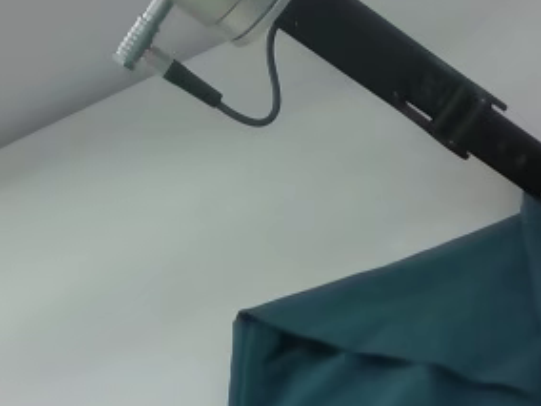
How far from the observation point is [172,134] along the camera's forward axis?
2.350 feet

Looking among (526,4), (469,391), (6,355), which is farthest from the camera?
(526,4)

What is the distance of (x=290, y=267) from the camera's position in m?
0.540

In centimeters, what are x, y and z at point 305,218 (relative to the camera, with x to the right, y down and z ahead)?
(1.7, 0.8, 57.4)

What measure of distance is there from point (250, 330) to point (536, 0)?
0.347 metres

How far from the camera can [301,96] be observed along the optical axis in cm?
70.4

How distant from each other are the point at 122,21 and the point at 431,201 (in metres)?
0.327

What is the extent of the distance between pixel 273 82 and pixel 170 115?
0.070 metres

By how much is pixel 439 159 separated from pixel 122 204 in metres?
0.181

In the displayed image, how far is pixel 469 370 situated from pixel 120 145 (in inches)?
13.94

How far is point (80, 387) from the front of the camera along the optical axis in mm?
506

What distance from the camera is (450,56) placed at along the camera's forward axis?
0.687 metres

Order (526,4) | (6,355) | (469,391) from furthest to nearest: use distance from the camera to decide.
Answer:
(526,4) > (6,355) > (469,391)

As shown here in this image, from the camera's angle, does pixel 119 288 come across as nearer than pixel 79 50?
Yes

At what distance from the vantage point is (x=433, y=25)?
2.411 feet

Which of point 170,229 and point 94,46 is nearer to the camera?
point 170,229

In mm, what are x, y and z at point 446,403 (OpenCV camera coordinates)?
(63, 72, 417)

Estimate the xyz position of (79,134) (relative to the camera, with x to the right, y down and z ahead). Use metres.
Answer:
(-0.128, -0.046, 0.767)

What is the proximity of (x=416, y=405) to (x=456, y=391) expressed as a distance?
1.5cm

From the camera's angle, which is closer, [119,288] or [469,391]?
[469,391]

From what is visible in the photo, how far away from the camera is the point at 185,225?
607 mm

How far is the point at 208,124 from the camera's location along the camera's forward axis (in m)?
0.711

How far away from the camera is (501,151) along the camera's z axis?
46.4 centimetres
